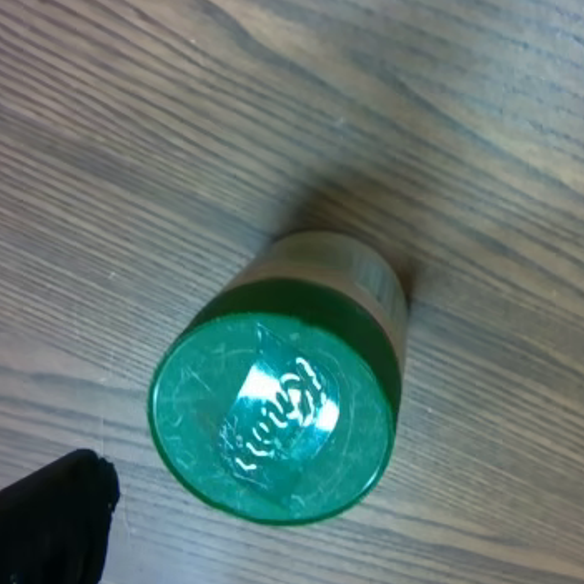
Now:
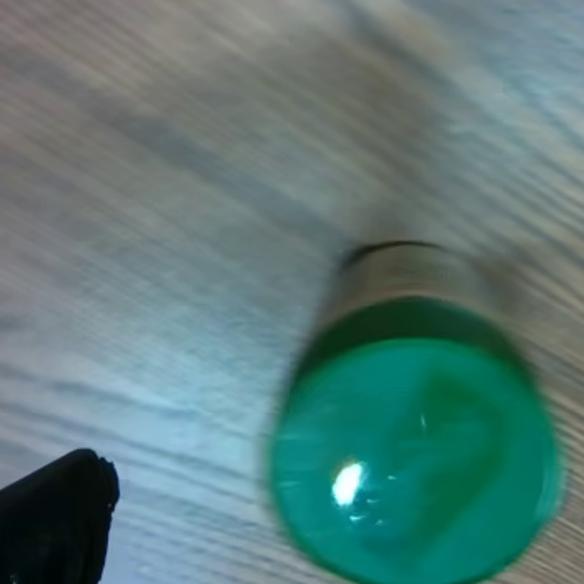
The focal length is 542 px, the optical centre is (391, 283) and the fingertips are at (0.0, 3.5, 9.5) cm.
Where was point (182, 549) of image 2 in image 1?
[163, 511]
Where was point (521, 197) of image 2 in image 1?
[401, 176]
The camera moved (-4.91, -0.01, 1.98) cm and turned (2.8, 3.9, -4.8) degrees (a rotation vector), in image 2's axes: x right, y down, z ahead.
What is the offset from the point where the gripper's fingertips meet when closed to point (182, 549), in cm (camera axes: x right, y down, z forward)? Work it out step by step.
Same point in image 1: (163, 511)
Lens distortion: small
Corrected for the turn = (163, 511) rotated by (-2.8, -3.9, 4.8) degrees = (92, 528)
Parallax in x = 92 - 182 = -90 px
Pixels from centre = 92 - 391 = -299 px
Depth = (focal length * move right - pixels from centre * move ahead) / parallax = (542 * (-4.91) - (-299) * 1.98) / (-90) = (-2661.22 - (-592.02)) / (-90) = -2069.2 / (-90) = 23.0 cm
Right of the camera ≈ -9.0 cm
Down from the camera ≈ 11.4 cm
Offset = (right, down, depth) - fingertips = (-9.0, 11.4, 23.0) - (0.0, 3.5, 9.5) = (-9.0, 7.9, 13.5) cm
Between the fingers? no
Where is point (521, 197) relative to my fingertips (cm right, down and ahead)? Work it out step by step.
Same point in image 1: (401, 176)
Lens distortion: small
Corrected for the turn = (401, 176) rotated by (-2.8, -3.9, 4.8) degrees = (372, 203)
Parallax in x = 372 - 521 = -149 px
Pixels from centre = 372 - 391 = -19 px
Depth = (focal length * move right - pixels from centre * move ahead) / parallax = (542 * (-4.91) - (-19) * 1.98) / (-149) = (-2661.22 - (-37.62)) / (-149) = -2623.6 / (-149) = 17.6 cm
Right of the camera = (x - centre x) * depth / focal length = (521 - 391) * 17.6 / 542 = 4.2 cm
Down from the camera = (y - centre y) * depth / focal length = (197 - 283) * 17.6 / 542 = -2.8 cm
Offset = (right, down, depth) - fingertips = (4.2, -2.8, 17.6) - (0.0, 3.5, 9.5) = (4.2, -6.3, 8.1) cm
Between the fingers? no
